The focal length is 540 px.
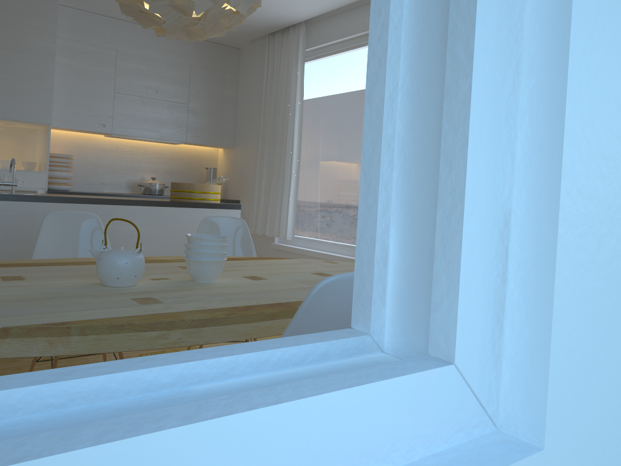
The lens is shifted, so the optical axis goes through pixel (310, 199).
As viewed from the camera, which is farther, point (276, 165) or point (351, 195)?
point (276, 165)

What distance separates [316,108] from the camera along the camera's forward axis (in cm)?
519

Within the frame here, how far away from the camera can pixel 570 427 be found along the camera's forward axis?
19cm

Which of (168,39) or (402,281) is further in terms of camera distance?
(168,39)

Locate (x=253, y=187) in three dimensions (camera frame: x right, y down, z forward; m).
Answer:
(-0.62, -0.13, 5.87)

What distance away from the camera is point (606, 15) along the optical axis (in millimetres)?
198

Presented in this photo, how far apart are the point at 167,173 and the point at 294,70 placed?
2.00 meters

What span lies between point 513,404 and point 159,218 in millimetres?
3639

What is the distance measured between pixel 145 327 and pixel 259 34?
4.81m

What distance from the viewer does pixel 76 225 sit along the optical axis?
2671 mm

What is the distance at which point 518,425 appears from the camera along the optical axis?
0.63 feet

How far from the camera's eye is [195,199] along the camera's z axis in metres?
3.93

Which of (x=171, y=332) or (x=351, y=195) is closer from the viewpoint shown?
(x=171, y=332)

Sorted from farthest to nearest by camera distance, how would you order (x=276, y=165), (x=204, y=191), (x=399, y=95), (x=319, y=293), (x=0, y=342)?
(x=276, y=165) → (x=204, y=191) → (x=0, y=342) → (x=319, y=293) → (x=399, y=95)

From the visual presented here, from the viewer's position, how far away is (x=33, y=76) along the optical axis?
477cm

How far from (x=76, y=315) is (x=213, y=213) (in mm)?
2635

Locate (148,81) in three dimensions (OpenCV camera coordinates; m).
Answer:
(-1.69, -1.23, 5.60)

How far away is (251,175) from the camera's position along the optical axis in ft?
19.4

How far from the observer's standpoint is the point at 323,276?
2.16 metres

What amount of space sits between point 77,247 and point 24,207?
75 centimetres

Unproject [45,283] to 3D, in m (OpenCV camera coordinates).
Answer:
(-0.82, 0.26, 1.66)

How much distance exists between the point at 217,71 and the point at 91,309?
505 centimetres

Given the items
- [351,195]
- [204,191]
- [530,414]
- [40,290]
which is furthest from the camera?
[351,195]
